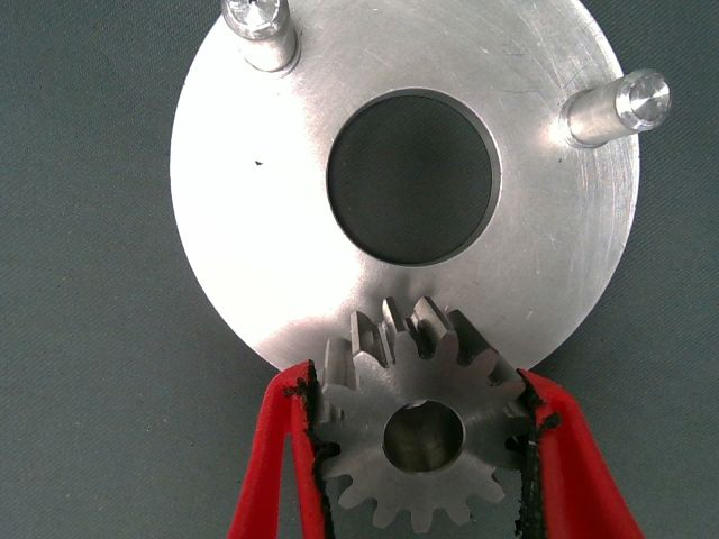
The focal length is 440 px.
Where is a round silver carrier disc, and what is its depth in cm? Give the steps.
Location: (275, 263)
Endpoints: (172, 184), (637, 184)
Size in pixels = 637 - 172 = 465 px
True size ≈ 13.2 cm
Distance from the camera = focal length * true size / size in pixels = 440 * 13.2 / 465 = 12.5 cm
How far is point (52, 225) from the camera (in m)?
0.123
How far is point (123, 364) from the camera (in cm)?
13.0
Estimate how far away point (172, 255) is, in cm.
12.6
